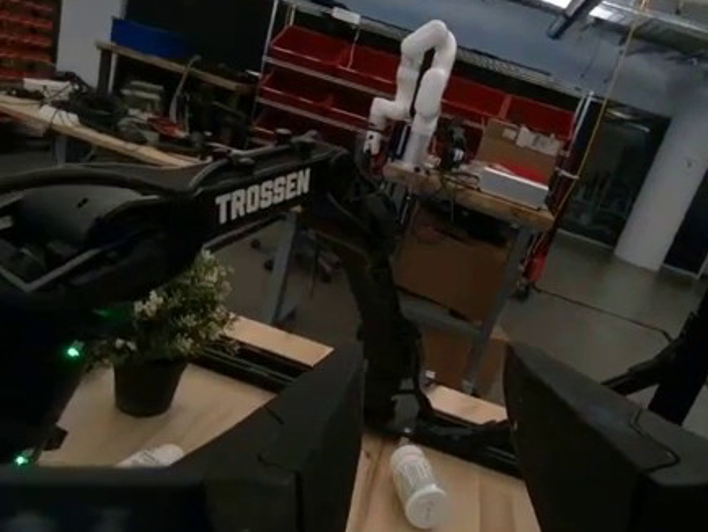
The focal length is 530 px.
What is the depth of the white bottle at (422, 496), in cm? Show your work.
Real size ≈ 10.2 cm
Edges: (403, 445), (434, 526)
Size in pixels = √((434 − 403)² + (526 − 445)²) = 87 px
Depth = focal length × real size / size in pixels = 530 × 10.2 / 87 = 62.1 cm
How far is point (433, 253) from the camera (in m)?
2.588
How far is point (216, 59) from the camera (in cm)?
469.3
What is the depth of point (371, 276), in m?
0.561
